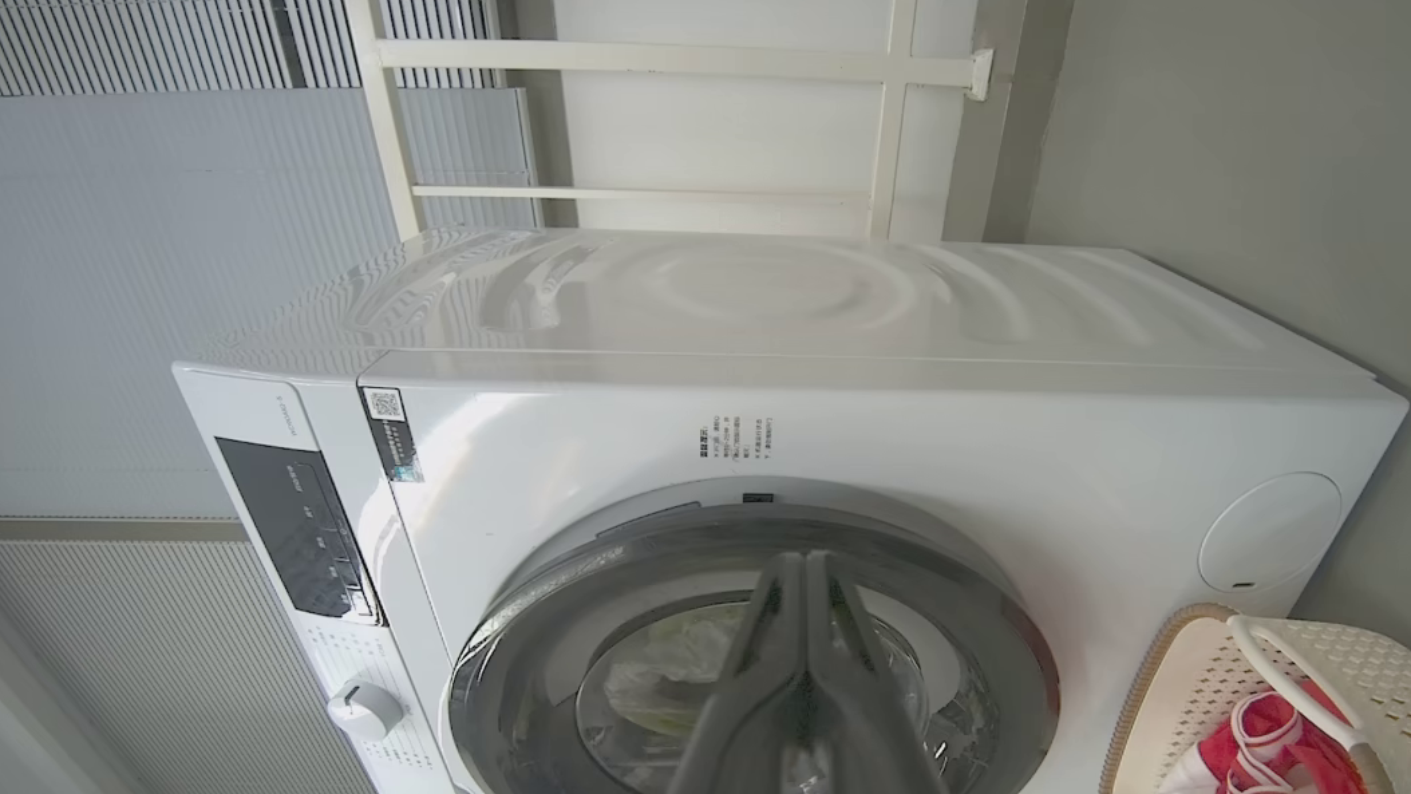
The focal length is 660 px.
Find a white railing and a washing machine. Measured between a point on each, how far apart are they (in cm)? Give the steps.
White railing: at (889, 67), depth ≈ 93.7 cm
Washing machine: at (556, 418), depth ≈ 38.6 cm
Difference across the image ≈ 61.2 cm
Depth difference = 93.7 − 38.6 = 55.1 cm
Distance = √(difference across the image² + depth difference²) = √(61.2² + 55.1²) = 82.3 cm
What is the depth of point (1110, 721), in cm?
54.8
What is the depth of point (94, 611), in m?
1.377
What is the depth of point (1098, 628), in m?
0.487
